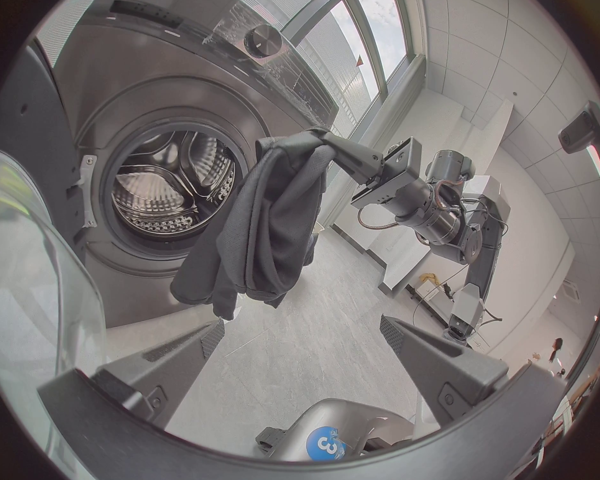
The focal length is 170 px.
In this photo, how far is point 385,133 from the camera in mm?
1756

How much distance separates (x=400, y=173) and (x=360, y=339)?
42.60 inches

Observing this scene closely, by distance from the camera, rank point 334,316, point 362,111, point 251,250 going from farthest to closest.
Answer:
point 362,111
point 334,316
point 251,250

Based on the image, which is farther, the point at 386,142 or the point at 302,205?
the point at 386,142

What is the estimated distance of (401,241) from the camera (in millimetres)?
2299

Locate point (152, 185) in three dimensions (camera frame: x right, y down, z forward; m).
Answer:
(-0.491, -0.180, 0.421)

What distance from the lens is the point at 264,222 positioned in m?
0.133

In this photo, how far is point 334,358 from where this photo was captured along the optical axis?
71.0 centimetres

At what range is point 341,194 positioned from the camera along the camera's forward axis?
2045 mm

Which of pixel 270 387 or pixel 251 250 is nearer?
pixel 251 250

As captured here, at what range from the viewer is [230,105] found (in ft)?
0.735

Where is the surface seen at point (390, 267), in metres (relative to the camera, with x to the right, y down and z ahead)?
(1.225, 0.381, 2.075)

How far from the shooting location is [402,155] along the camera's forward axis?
135mm

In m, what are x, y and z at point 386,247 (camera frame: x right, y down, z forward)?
(1.367, 0.129, 2.429)

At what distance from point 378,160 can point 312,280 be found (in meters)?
1.096

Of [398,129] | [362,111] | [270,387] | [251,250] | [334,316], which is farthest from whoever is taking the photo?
[398,129]

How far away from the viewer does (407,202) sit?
0.182 metres

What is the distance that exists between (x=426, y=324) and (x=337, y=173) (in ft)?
7.449

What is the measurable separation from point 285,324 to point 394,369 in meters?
0.807

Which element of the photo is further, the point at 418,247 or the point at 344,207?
the point at 344,207

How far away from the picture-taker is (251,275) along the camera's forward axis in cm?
13.4

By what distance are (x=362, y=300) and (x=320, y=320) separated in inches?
24.22

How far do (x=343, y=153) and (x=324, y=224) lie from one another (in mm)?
2167
